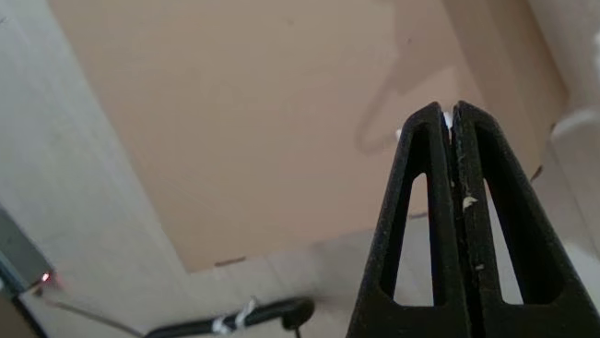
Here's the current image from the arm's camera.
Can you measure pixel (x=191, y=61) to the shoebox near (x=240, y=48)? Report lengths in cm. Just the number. 5
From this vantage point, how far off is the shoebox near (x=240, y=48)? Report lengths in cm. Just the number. 42
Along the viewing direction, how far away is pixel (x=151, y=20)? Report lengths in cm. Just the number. 46
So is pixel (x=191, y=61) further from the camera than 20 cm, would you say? yes
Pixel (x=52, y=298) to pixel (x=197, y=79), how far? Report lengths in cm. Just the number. 82
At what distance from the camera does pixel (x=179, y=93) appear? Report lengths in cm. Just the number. 47
